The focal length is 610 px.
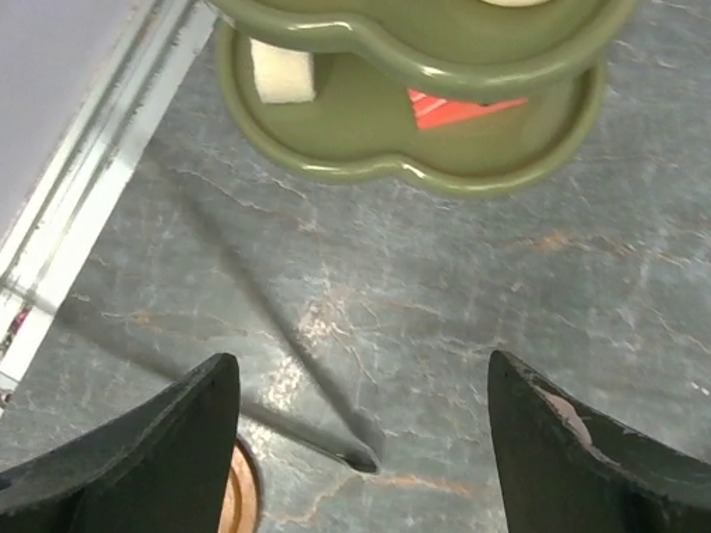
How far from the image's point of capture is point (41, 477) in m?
0.077

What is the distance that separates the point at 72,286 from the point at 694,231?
1.332 ft

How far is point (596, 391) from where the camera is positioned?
1.241ft

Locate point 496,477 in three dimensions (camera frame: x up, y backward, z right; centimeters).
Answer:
(-13.3, -37.6, 8.9)

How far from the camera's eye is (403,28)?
0.260 metres

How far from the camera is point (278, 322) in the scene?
0.392m

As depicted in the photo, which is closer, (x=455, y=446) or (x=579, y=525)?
(x=579, y=525)

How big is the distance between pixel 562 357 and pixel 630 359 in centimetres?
4.3

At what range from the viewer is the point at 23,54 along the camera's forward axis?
0.387 meters

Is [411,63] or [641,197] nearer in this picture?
[411,63]

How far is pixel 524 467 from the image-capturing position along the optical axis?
0.111 meters

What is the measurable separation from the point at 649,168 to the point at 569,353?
13.2 cm

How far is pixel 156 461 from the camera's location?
0.090 m

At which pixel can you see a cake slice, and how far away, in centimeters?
(438, 114), 39.1 centimeters

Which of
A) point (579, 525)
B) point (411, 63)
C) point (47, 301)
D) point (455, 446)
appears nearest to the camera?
point (579, 525)

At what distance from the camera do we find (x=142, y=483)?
8.5 cm

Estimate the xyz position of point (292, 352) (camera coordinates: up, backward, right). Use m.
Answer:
(-0.055, -0.390, -0.040)

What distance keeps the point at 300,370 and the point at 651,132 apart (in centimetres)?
27.5
